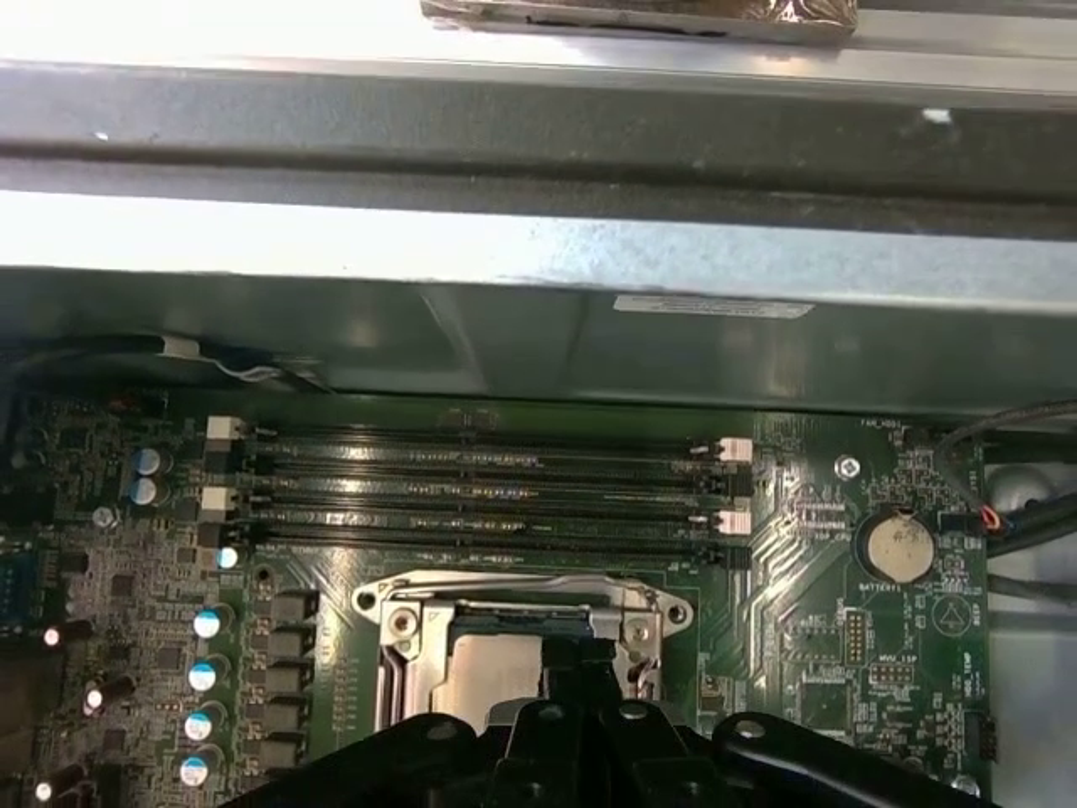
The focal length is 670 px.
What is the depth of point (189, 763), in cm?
18.8
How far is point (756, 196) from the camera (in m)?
0.06
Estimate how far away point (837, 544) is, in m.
0.20
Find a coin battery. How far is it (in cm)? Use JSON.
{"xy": [896, 542], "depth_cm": 19.9}
